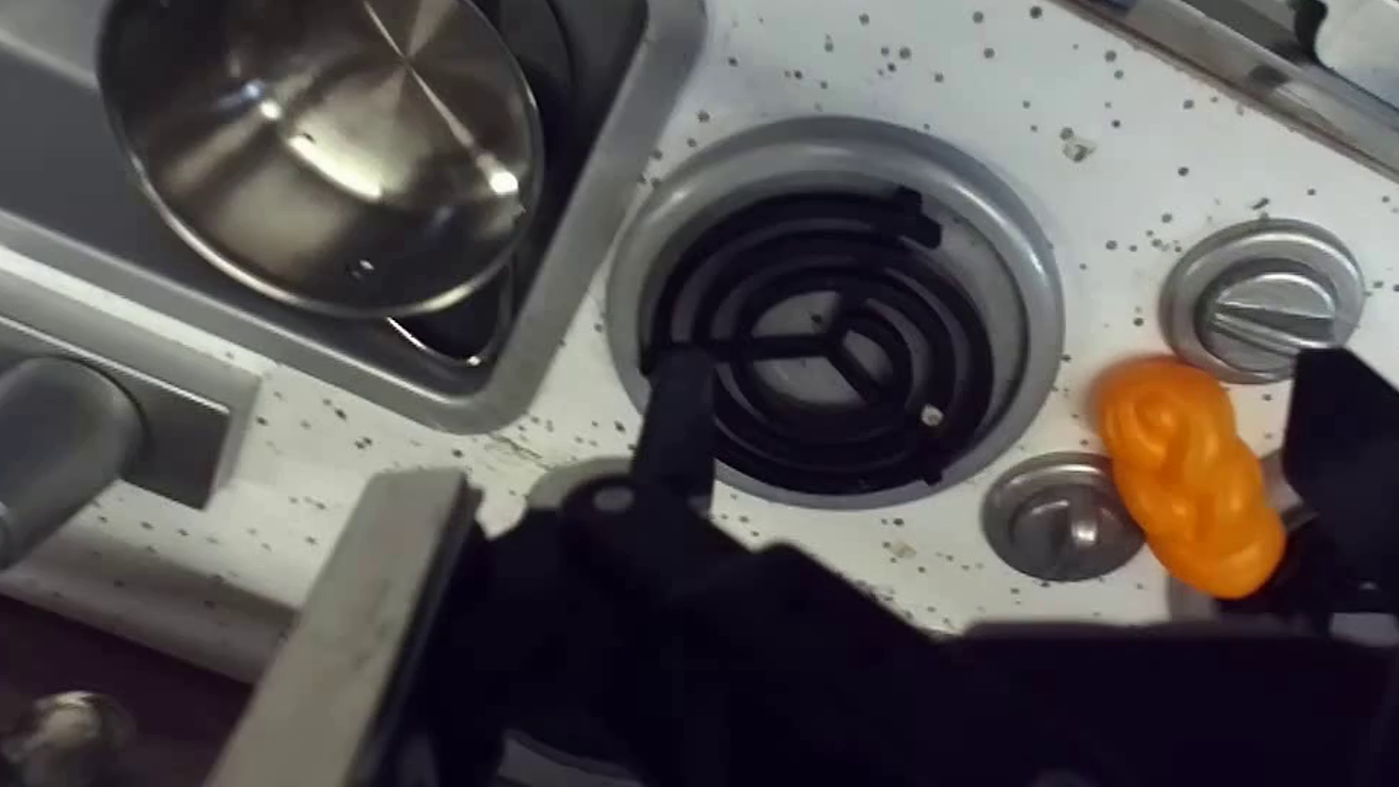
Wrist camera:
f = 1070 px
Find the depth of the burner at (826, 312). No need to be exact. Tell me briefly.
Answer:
About 32 centimeters from the camera.
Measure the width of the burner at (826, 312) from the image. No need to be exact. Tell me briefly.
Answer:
The burner at (826, 312): about 10 centimeters.
